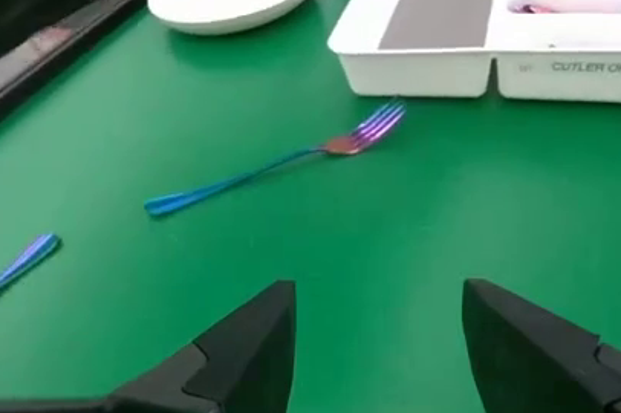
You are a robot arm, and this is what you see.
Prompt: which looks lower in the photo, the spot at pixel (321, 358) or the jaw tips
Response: The spot at pixel (321, 358) is lower in the photo.

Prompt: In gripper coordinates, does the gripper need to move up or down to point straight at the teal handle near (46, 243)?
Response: Shift down.

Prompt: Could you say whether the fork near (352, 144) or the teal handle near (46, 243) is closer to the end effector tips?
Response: The nearer one: the fork.

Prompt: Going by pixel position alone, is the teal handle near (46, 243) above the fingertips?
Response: Yes.

